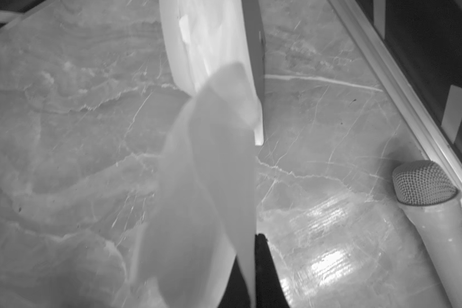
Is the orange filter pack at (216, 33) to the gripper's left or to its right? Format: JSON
{"result": "left"}
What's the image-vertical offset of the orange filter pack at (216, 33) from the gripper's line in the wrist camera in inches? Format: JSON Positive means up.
{"up_in": 3.5}
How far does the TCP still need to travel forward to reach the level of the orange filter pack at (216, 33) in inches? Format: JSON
{"result_in": 3.3}
